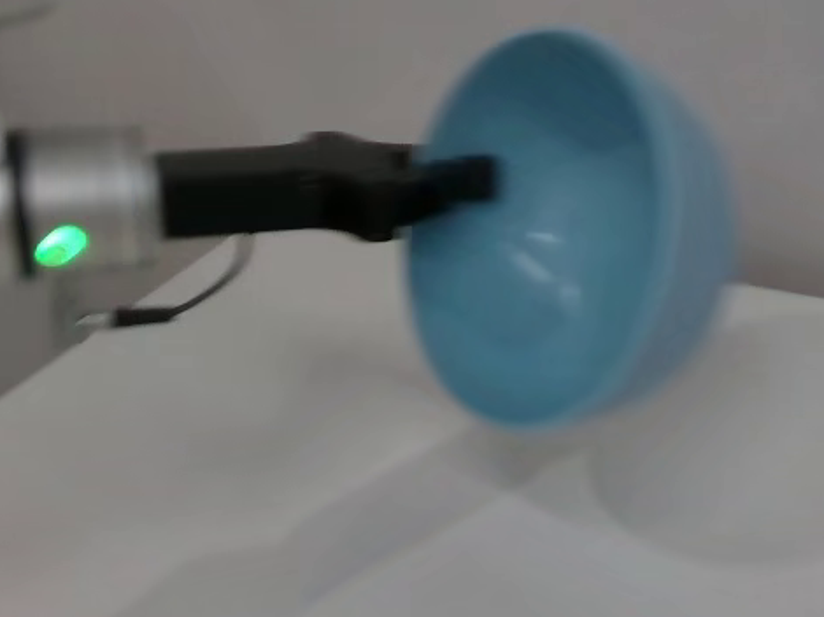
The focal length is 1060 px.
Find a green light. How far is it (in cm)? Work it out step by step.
Position in the image: (67, 242)
Opposite edges: (43, 265), (80, 228)
Size in pixels = √((80 − 43)² + (265 − 228)²) = 52 px
Real size ≈ 1.9 cm
Distance = focal length × real size ÷ size in pixels = 1060 × 1.9 ÷ 52 = 38.7 cm
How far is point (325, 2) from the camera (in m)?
0.691
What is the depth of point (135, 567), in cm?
54.7
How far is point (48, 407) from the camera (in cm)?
74.6
